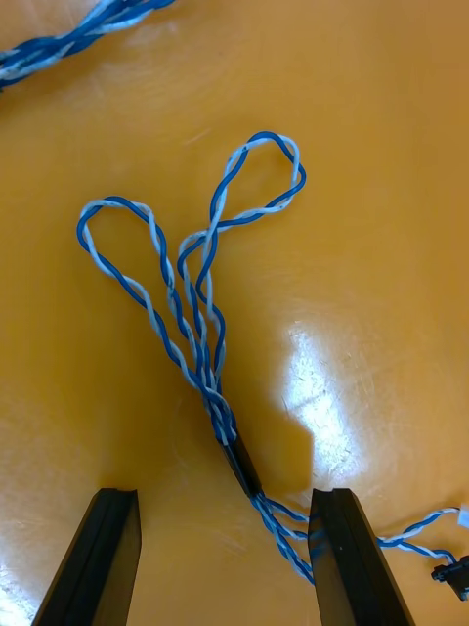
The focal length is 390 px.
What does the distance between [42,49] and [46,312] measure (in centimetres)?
5.1

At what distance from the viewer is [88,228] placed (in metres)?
0.082

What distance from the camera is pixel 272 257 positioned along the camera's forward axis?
9.1 centimetres

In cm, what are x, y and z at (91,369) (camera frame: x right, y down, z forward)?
(-3.1, 1.3, 9.0)

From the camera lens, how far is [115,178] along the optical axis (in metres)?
0.080

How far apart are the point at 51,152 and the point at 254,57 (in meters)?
0.046

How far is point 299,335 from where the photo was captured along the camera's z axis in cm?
9.7

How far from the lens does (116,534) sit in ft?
0.273

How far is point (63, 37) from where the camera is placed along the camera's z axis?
0.229 feet

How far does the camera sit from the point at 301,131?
85mm

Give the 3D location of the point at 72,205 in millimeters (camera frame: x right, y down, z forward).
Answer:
(-32, -22, 80)

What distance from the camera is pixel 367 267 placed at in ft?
0.314

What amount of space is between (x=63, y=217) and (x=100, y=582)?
7.2 centimetres

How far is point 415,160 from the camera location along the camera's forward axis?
91mm

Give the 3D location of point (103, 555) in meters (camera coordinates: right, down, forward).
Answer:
(-0.025, 0.049, 0.078)

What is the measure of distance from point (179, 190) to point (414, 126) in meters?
0.057

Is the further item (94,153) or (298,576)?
(298,576)

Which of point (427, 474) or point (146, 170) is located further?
point (427, 474)

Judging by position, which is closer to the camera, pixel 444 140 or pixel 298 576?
pixel 444 140

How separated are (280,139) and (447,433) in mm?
97

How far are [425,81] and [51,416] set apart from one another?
0.380 ft
